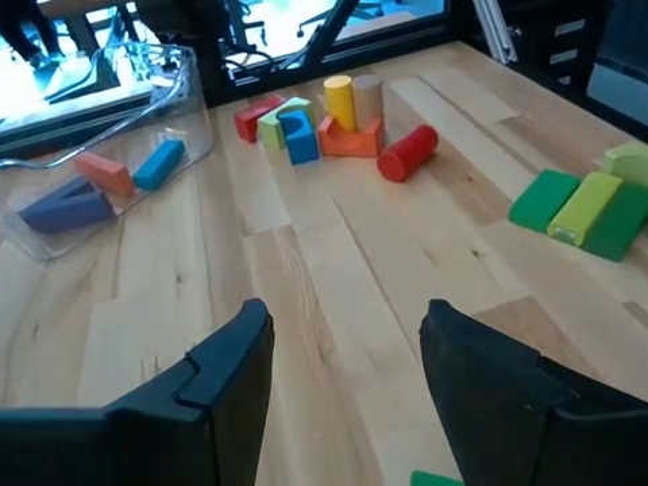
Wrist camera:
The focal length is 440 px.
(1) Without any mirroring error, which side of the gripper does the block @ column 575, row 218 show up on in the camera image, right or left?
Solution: right
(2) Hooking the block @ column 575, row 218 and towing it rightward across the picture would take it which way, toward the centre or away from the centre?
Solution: away from the centre
